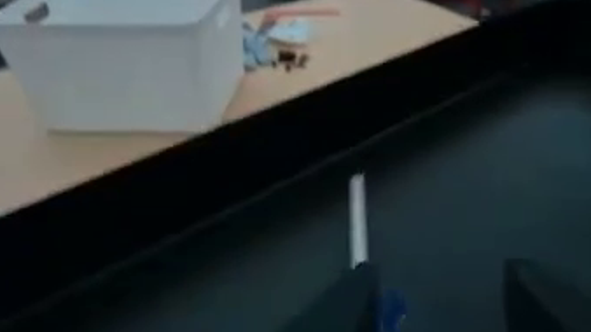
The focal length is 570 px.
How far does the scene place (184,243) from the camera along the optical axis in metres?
0.241

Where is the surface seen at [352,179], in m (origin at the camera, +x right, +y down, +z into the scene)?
(0.028, 0.006, 0.267)

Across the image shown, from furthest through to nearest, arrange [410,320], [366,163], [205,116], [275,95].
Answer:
[275,95] > [205,116] > [366,163] > [410,320]

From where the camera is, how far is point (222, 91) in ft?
3.677

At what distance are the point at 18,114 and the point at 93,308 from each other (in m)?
1.093

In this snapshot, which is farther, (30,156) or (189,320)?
(30,156)

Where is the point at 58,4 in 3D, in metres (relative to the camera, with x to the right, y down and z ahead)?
(-0.451, -0.313, 1.192)

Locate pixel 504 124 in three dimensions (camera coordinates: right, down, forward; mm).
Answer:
(114, -23, 296)

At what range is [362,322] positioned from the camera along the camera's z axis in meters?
0.078

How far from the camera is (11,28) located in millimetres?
1018

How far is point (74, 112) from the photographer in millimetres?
1096

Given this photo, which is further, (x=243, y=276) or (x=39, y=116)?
(x=39, y=116)

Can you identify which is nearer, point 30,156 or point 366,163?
point 366,163

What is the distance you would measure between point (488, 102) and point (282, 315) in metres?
0.185

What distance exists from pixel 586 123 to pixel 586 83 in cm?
4.9

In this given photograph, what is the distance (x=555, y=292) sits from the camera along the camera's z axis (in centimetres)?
8.1

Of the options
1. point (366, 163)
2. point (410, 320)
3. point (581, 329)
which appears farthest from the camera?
point (366, 163)

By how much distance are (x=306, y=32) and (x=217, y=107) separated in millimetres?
465

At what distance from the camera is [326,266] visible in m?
0.223

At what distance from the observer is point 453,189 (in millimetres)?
253

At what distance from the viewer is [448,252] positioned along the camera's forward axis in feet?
0.721

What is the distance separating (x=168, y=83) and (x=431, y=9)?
84.7cm

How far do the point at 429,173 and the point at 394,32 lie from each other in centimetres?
121.5
